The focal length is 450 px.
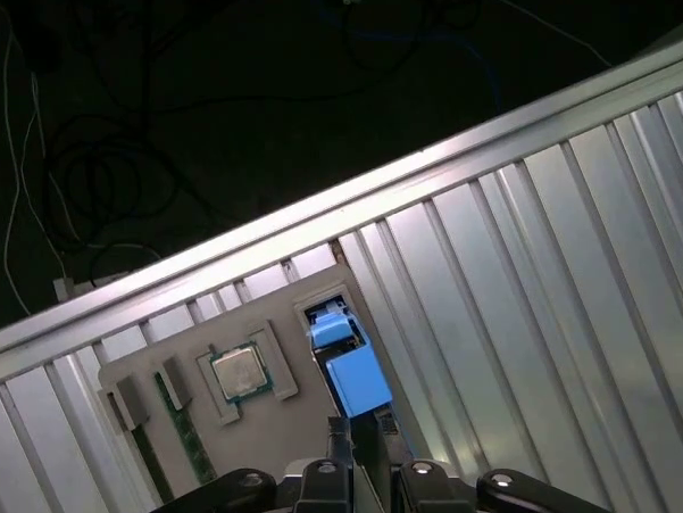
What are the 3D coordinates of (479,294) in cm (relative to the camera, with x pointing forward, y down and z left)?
(35.2, 3.0, -10.8)

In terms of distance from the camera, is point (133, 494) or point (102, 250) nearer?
point (133, 494)

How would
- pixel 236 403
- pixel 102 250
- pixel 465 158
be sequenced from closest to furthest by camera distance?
pixel 236 403 → pixel 465 158 → pixel 102 250

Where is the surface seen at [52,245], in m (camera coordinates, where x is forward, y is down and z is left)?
(1.158, -0.030, 0.754)

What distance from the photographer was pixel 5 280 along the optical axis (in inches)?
45.47

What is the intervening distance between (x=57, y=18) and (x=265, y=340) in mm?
1262

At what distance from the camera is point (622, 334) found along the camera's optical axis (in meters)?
0.357

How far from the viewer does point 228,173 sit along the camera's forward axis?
1172 millimetres

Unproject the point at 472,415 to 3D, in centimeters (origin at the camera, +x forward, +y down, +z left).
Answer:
(35.1, 12.5, -10.3)

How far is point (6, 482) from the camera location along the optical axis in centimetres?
33.5

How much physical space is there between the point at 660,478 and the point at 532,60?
114.5 centimetres

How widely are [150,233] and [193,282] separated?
0.909 metres

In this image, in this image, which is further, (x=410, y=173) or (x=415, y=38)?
(x=415, y=38)

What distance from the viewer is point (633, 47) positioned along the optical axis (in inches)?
48.71

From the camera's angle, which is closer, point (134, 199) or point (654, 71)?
point (654, 71)

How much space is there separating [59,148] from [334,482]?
1.330 metres

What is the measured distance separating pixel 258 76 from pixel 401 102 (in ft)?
1.252

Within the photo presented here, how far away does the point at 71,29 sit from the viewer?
1.154m

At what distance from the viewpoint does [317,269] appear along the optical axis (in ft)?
1.137

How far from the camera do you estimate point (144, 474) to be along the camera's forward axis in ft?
1.063

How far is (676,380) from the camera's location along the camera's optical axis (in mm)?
358

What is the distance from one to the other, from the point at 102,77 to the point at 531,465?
1.281 m

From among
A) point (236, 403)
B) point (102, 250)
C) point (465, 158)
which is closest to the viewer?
point (236, 403)
